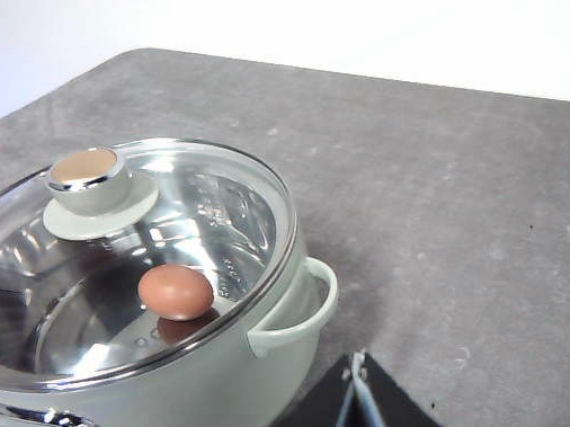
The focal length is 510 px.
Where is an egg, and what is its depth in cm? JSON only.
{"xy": [175, 292], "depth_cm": 35.8}
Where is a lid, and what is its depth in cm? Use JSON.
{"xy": [78, 231], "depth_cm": 30.8}
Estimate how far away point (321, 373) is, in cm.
41.7
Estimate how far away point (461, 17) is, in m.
0.694
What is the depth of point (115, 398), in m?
0.270
